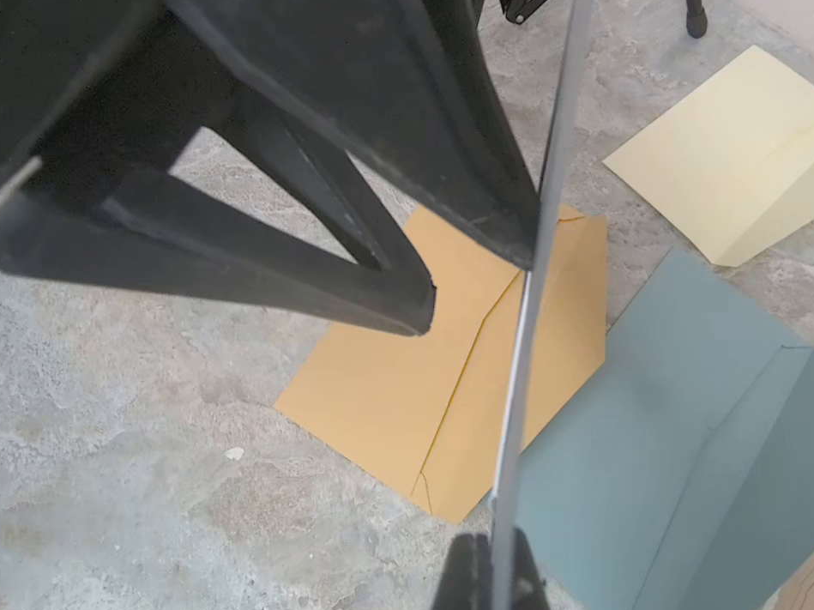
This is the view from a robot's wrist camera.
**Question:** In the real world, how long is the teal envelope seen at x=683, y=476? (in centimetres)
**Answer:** 21.9 cm

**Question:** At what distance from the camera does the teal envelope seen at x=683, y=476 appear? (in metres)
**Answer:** 0.345 m

